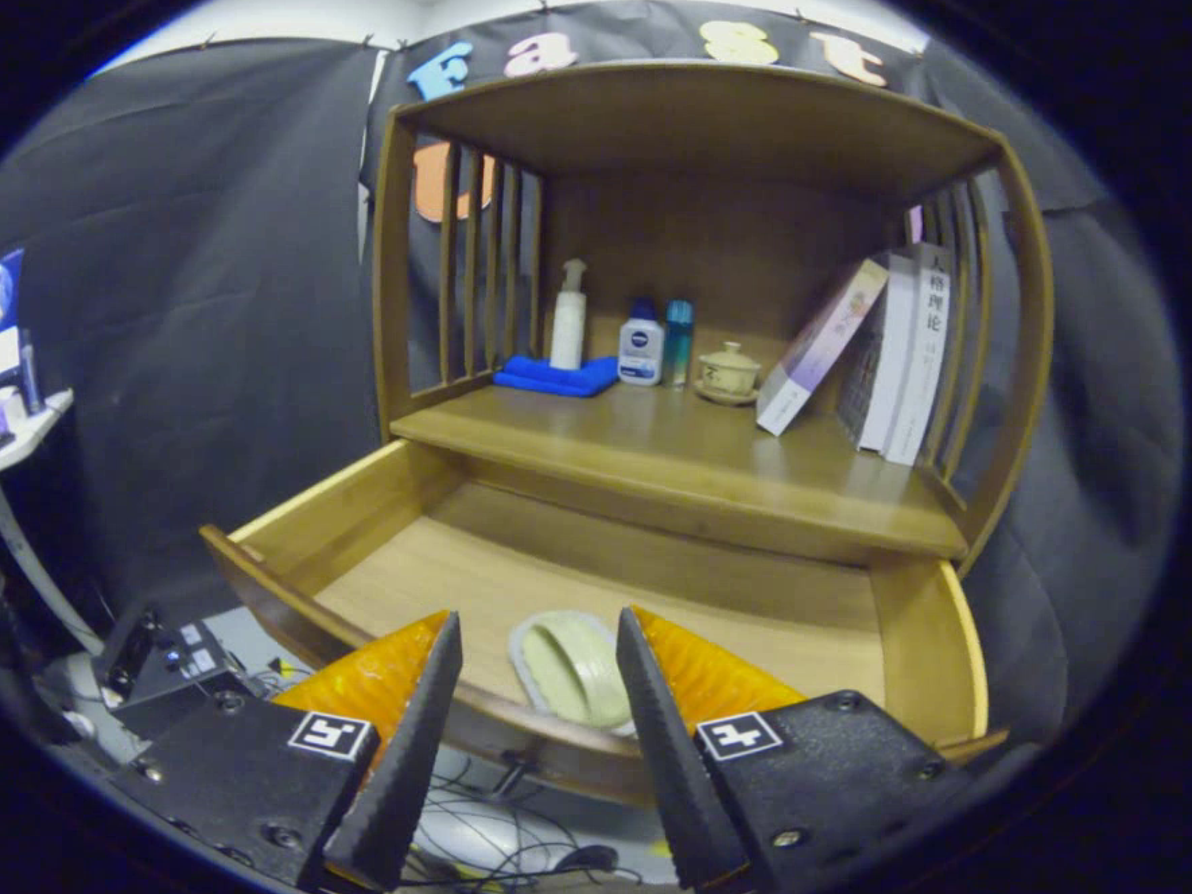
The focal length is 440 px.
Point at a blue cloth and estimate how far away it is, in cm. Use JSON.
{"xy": [527, 374], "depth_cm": 54.7}
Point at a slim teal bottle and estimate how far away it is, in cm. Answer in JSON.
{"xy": [676, 358], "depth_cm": 56.7}
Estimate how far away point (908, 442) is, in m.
0.330
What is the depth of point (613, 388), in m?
0.571
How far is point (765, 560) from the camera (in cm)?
37.0
